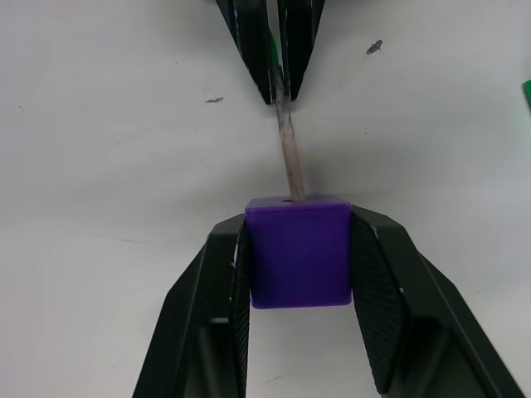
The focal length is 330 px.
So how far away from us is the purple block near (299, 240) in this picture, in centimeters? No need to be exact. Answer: About 9 centimeters.
